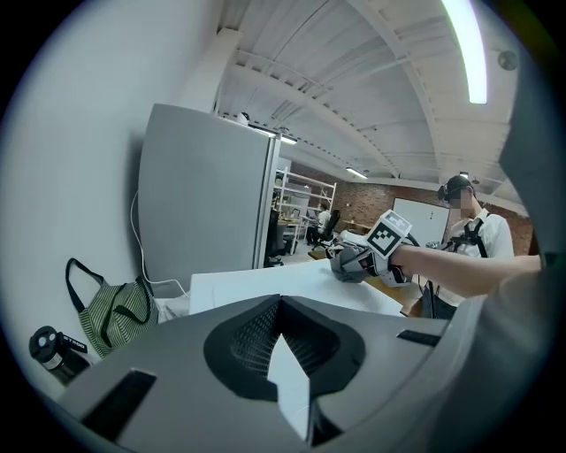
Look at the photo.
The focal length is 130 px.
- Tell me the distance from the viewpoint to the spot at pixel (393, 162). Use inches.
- Somewhere near 121.5 inches.
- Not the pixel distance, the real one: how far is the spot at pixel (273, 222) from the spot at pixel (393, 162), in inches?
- approx 160.2 inches
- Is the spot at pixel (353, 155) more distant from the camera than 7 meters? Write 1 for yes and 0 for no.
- 0
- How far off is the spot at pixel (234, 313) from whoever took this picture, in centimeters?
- Roughly 6.8 centimeters.
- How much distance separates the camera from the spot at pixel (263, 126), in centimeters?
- Depth: 281.6 centimeters.
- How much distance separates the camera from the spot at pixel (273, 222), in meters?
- 1.663 meters from the camera.
